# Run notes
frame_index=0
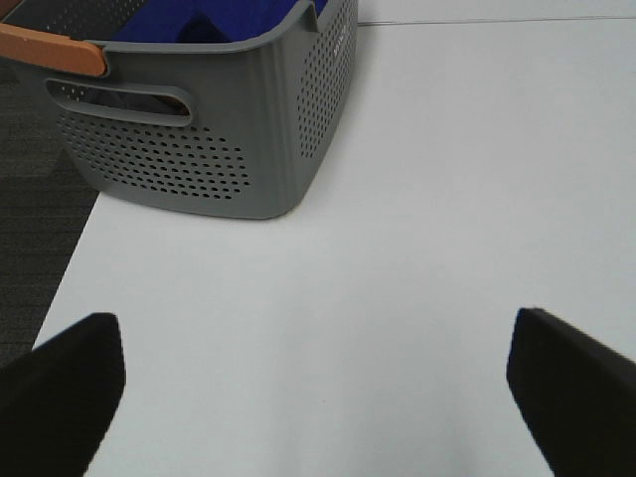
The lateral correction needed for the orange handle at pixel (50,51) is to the left.
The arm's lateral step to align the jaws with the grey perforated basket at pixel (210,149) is 81 millimetres left.
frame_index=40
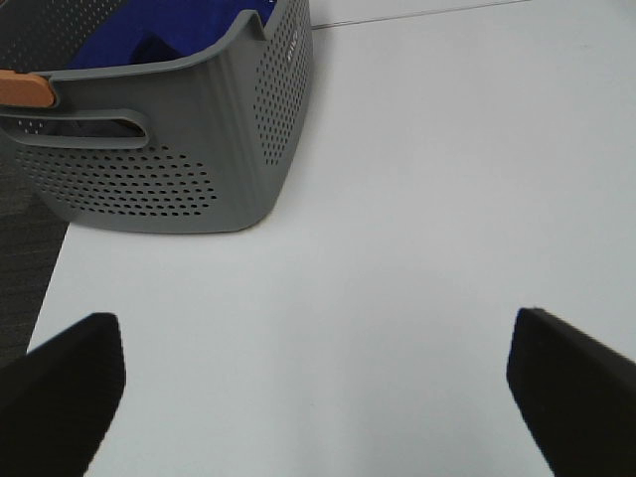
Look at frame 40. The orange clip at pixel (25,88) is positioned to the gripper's left.
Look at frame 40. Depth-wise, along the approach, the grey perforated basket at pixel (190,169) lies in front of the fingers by 283 millimetres.
